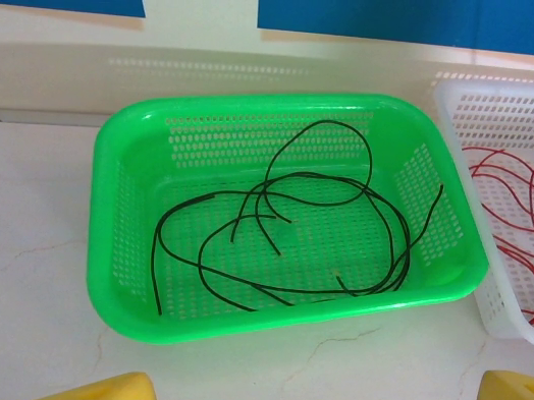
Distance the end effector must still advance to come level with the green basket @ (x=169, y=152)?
39.4 cm.
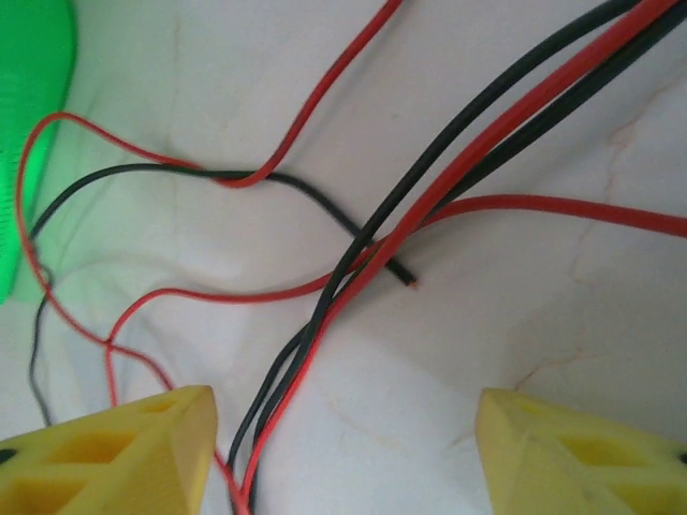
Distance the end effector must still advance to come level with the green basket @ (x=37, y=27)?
16.7 cm.
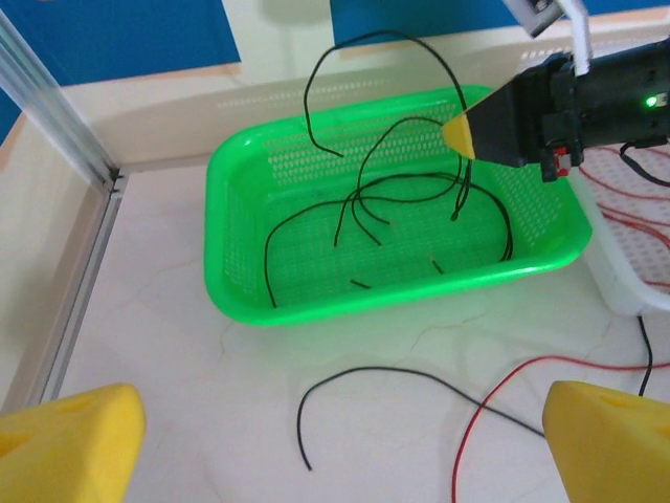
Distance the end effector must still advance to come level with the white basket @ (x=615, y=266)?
23.6 cm.
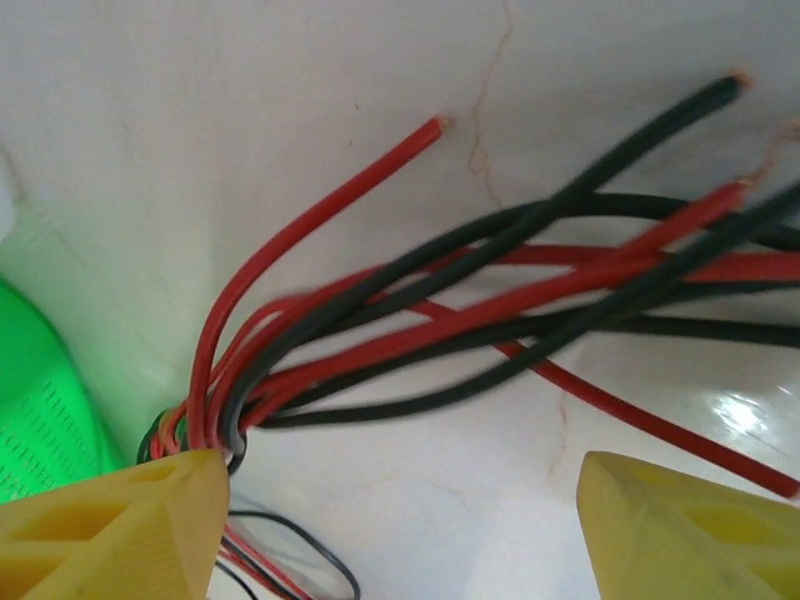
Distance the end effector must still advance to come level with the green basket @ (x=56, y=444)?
12.2 cm.
